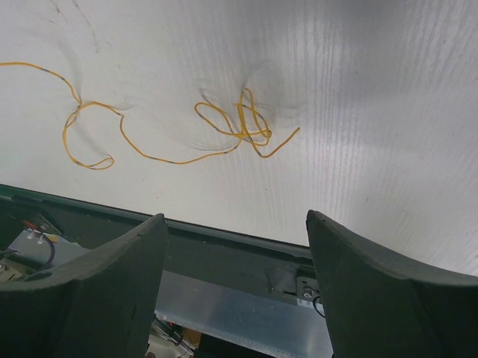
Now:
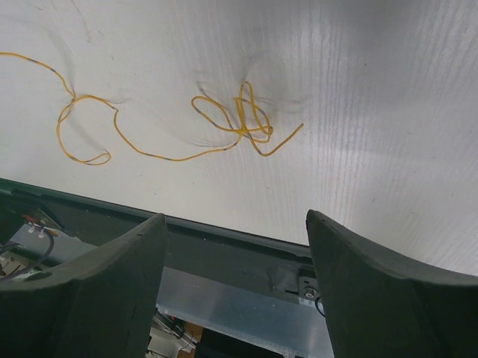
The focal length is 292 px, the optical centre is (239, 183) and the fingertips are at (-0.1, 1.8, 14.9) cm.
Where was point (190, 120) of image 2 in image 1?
[193, 125]
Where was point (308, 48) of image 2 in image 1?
[303, 57]
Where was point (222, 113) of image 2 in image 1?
[223, 118]
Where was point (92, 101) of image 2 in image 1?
[98, 107]
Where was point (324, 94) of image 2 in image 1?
[319, 100]
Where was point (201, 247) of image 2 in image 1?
[200, 250]
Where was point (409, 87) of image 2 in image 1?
[397, 93]
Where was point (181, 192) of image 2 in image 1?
[183, 195]
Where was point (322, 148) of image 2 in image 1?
[317, 150]
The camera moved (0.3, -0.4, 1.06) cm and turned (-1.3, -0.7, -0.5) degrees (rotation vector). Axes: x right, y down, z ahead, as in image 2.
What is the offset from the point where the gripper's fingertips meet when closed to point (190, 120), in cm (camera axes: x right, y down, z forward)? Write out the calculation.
Match in image 1: (193, 125)
Lens distortion: small
Corrected for the turn = (193, 125) rotated by (1.3, 0.7, 0.5) degrees = (197, 118)
Shift in x = 197 - 190 = 7 px, too small to triangulate
Estimated depth ~ 20.8 cm
Right of the camera = (x - centre x) * depth / focal length = (190 - 239) * 20.8 / 292 = -3.5 cm
Down from the camera = (y - centre y) * depth / focal length = (120 - 183) * 20.8 / 292 = -4.5 cm
From the fingertips = (right, down, depth) - fingertips = (-3.5, -4.5, 20.8) - (-0.1, 1.8, 14.9) = (-3.4, -6.3, 5.9) cm
Is that point where the fingertips would close? no
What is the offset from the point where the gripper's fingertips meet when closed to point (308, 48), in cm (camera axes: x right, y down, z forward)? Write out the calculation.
Match in image 1: (303, 57)
Lens distortion: small
Corrected for the turn = (303, 57) rotated by (1.3, 0.7, 0.5) degrees = (309, 49)
Shift in x = 309 - 308 = 1 px, too small to triangulate
Estimated depth ~ 14.3 cm
Right of the camera = (x - centre x) * depth / focal length = (308 - 239) * 14.3 / 292 = 3.4 cm
Down from the camera = (y - centre y) * depth / focal length = (48 - 183) * 14.3 / 292 = -6.6 cm
From the fingertips = (right, down, depth) - fingertips = (3.4, -6.6, 14.3) - (-0.1, 1.8, 14.9) = (3.5, -8.4, -0.6) cm
Is that point where the fingertips would close? no
